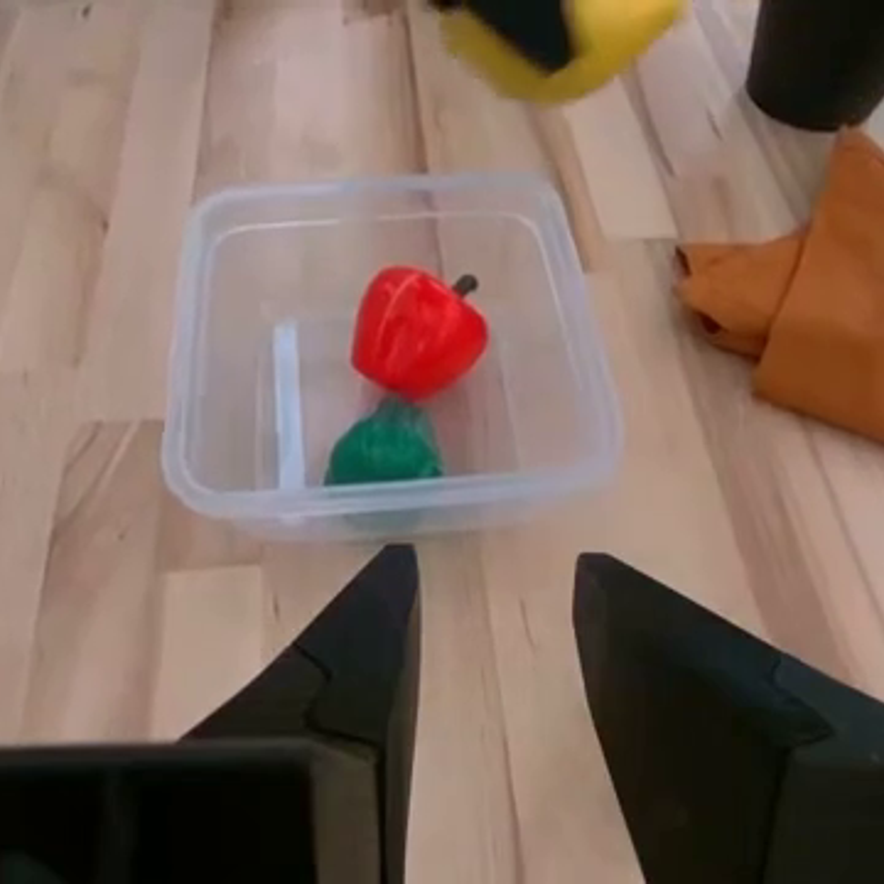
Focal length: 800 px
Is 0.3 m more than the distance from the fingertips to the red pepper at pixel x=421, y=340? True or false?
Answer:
True
